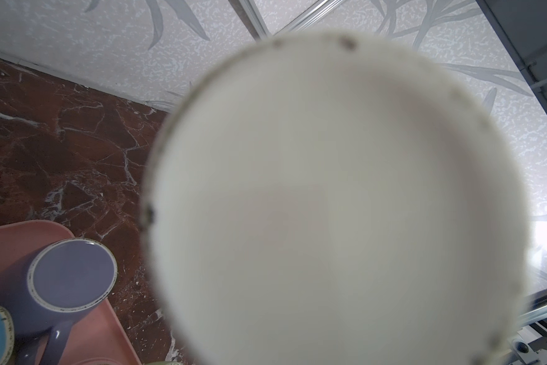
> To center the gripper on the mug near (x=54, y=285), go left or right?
Hmm, left.
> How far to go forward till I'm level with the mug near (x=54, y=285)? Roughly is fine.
About 0.08 m.
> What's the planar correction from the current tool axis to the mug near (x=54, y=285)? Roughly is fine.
It's 0.23 m left and 0.09 m down in the gripper's frame.
